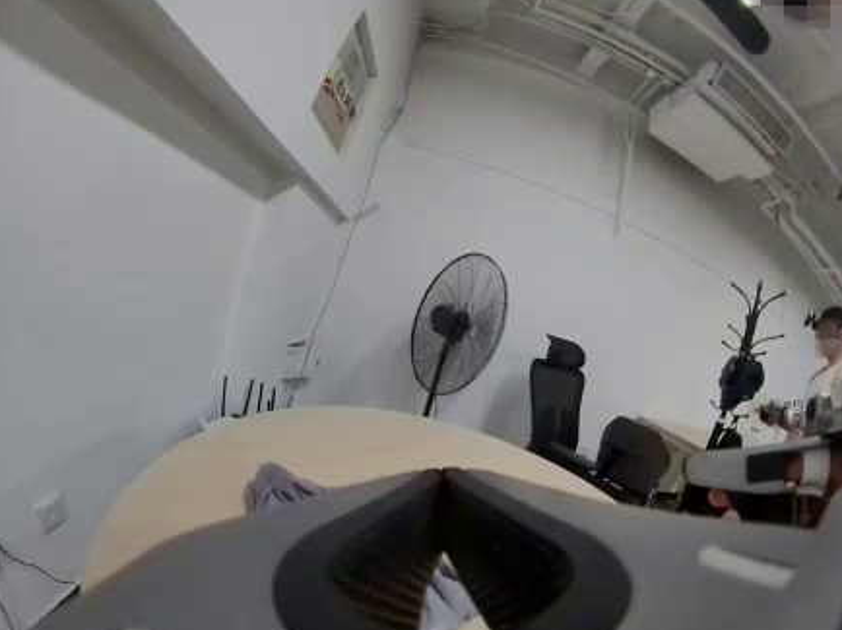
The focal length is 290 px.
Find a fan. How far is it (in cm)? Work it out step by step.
Position in the image: (458, 320)
Endpoints: (426, 388), (489, 261)
Apparent span = sqrt((489 - 426)^2 + (388 - 261)^2) = 142 px
Actual span: about 74.5 cm
Distance from the camera = focal length * actual span / apparent span = 290 * 74.5 / 142 = 152.1 cm
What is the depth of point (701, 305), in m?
1.943
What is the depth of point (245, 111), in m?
0.597
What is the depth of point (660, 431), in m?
1.722
